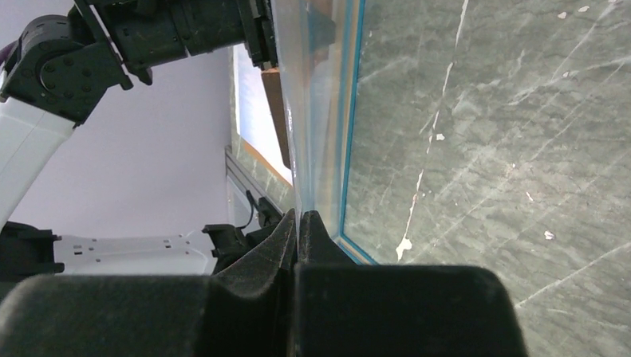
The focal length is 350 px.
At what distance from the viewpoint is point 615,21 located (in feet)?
0.615

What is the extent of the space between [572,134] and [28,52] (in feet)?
1.262

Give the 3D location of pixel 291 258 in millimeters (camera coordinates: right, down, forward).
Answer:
(-6, 21, 93)

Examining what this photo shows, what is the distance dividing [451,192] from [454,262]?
0.067 m

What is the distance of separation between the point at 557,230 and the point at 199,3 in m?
0.333

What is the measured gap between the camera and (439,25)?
0.913 feet

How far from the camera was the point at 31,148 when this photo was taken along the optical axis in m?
0.293

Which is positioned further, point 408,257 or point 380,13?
point 408,257

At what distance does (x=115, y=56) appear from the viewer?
0.282 meters

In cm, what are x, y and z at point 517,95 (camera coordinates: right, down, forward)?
(14.2, -5.9, 24.0)

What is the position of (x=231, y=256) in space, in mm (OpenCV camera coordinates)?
(-127, 119, 529)

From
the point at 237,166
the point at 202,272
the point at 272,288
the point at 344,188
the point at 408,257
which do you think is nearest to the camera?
the point at 272,288

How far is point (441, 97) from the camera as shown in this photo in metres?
0.293

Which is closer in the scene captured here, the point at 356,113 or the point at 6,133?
the point at 6,133

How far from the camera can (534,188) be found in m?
0.244

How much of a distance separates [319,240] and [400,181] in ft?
0.881

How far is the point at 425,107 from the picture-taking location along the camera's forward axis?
0.309 meters

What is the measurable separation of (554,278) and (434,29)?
0.212m

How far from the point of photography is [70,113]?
291mm

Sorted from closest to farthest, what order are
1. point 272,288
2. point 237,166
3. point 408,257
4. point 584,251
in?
point 272,288 → point 584,251 → point 408,257 → point 237,166

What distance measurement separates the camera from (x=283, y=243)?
10.1 cm

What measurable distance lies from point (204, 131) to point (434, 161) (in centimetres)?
56.8
